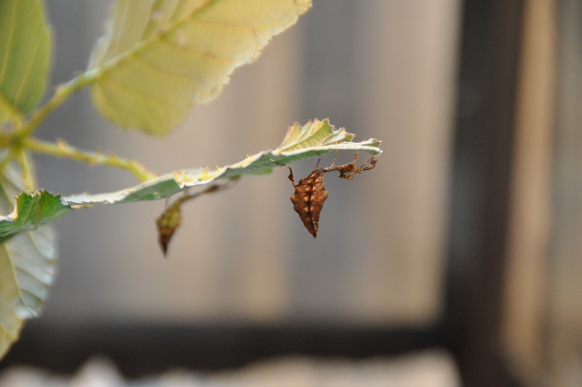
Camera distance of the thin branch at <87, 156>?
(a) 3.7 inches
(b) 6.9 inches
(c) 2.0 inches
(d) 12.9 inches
b
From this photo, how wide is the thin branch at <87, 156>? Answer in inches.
0.1 inches
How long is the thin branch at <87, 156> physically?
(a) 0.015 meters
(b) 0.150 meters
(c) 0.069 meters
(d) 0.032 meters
d
